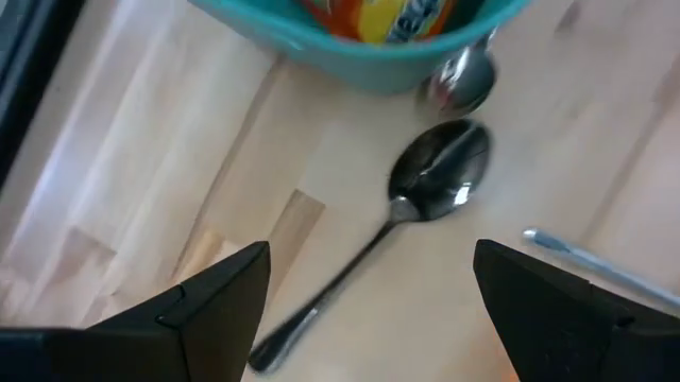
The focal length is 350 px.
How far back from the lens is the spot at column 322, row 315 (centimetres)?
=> The camera is 21.9 cm from the spot at column 322, row 315.
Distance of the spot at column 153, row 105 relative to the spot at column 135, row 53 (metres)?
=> Looks like 0.037 m.
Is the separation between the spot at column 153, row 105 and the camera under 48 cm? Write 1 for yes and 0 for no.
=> 1
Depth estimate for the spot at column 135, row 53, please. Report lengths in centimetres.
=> I'd estimate 22.6 cm.
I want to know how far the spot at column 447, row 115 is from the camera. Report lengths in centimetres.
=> 19.9 cm or so.
